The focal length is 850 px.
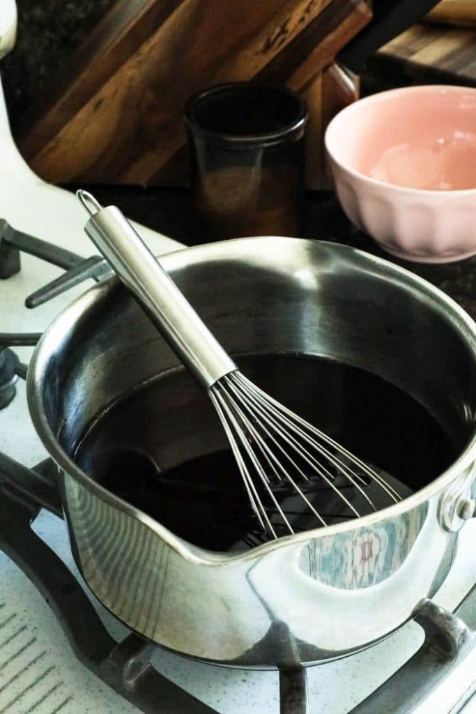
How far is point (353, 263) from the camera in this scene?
400 millimetres

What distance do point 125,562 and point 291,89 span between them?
40 cm

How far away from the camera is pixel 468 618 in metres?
0.34

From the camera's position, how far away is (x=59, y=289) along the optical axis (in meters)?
0.46

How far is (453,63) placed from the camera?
0.64m

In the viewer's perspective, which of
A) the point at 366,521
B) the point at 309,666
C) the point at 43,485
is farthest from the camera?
the point at 43,485

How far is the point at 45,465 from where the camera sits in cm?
41

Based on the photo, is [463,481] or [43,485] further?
[43,485]

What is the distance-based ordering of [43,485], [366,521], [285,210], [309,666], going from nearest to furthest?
[366,521] → [309,666] → [43,485] → [285,210]

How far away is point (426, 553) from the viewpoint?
29 centimetres

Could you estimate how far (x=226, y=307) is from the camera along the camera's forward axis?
0.43 m

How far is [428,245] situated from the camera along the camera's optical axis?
0.54m

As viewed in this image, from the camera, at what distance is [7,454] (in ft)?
1.43

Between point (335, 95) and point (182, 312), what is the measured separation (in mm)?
325

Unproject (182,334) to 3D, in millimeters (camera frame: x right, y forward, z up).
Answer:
(-23, 347, 9)

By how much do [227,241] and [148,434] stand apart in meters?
0.10

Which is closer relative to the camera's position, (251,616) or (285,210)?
(251,616)

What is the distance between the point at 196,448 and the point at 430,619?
14 centimetres

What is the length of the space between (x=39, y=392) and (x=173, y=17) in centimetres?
36

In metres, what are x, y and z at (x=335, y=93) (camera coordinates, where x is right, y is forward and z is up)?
(0.07, 0.61, 0.19)

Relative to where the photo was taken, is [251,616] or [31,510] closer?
[251,616]

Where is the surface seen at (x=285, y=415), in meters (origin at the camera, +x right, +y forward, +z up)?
(0.02, 0.41, -0.03)

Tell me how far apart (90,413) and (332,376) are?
0.12 m
